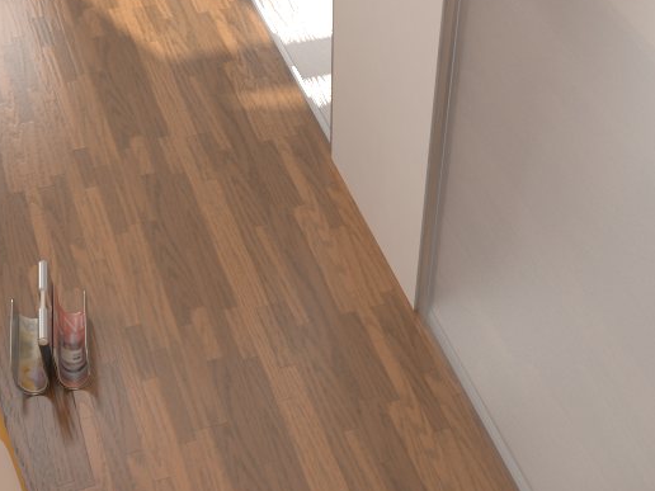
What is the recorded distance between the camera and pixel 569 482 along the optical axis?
2.46 metres

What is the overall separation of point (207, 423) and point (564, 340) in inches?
40.3

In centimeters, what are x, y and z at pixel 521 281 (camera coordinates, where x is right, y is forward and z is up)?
(43, 246, -8)

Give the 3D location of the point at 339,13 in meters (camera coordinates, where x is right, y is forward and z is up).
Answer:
(0.04, 3.22, 0.66)

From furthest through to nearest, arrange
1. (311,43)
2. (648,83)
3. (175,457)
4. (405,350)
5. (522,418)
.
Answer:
(311,43)
(405,350)
(175,457)
(522,418)
(648,83)

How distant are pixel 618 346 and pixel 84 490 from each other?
54.2 inches

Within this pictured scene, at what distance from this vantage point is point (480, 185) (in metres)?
2.56

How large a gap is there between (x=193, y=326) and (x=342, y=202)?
662 mm

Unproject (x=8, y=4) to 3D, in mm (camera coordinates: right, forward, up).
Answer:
(-1191, 4266, 901)

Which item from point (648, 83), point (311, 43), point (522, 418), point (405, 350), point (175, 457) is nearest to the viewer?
point (648, 83)

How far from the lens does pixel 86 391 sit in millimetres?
2973

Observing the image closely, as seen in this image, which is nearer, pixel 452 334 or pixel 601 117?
pixel 601 117

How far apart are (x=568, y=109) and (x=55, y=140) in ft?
6.91

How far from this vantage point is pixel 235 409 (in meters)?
2.93

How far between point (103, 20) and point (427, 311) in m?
1.84

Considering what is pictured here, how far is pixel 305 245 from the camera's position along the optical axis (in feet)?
11.1

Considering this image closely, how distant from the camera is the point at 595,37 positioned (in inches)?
75.3

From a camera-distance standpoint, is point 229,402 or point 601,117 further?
point 229,402

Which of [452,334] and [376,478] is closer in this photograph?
[376,478]

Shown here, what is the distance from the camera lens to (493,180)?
2481 mm

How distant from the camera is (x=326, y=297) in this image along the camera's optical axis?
3.22m

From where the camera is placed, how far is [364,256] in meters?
3.34

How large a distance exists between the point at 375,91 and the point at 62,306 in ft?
3.47
